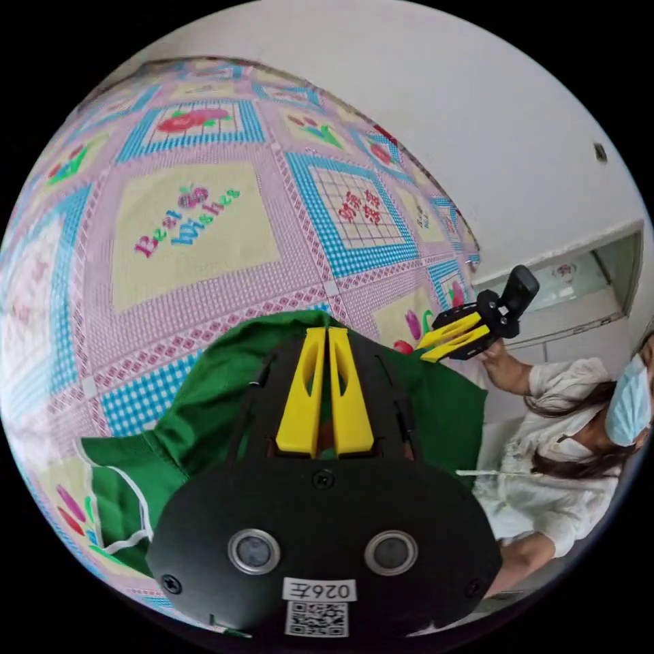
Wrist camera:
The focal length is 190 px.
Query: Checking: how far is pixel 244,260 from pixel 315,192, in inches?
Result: That's roughly 6.8 inches.
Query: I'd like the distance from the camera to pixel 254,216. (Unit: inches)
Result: Approximately 7.6 inches.
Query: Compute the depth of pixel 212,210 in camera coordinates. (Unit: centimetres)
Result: 16.6 centimetres.
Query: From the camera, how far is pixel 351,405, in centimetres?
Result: 7.5 centimetres, roughly.
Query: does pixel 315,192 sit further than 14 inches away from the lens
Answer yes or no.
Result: No
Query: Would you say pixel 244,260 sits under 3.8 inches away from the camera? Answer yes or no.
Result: No
